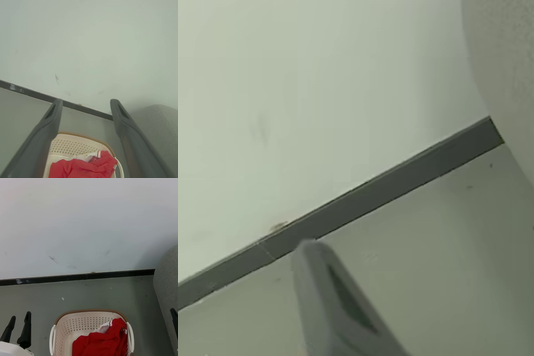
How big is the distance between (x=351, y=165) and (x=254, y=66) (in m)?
0.177

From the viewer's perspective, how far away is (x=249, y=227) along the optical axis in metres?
0.710

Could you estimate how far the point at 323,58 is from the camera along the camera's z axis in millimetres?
581

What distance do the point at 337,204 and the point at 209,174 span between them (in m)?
0.165

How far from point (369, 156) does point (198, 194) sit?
0.660 feet

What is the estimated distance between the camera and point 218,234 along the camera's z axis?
0.706 meters

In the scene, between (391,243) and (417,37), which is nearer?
(417,37)

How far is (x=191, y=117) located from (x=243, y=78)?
70 mm

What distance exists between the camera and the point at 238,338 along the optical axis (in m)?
0.695

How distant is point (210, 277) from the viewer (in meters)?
0.750

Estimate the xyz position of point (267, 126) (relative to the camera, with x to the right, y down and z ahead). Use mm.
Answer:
(-92, -58, 617)

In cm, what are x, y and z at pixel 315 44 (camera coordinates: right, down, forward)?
(-3.9, -13.0, 56.8)

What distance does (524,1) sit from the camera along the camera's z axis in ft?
1.137

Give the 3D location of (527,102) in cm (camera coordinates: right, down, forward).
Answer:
(9.2, -4.1, 36.8)

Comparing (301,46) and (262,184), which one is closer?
(301,46)

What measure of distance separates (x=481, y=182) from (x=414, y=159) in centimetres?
7.4

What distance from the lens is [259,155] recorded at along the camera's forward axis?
0.639 meters

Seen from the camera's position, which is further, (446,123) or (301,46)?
(446,123)

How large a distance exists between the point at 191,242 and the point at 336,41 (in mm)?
311

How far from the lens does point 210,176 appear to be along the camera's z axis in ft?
2.103

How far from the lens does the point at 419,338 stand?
593mm
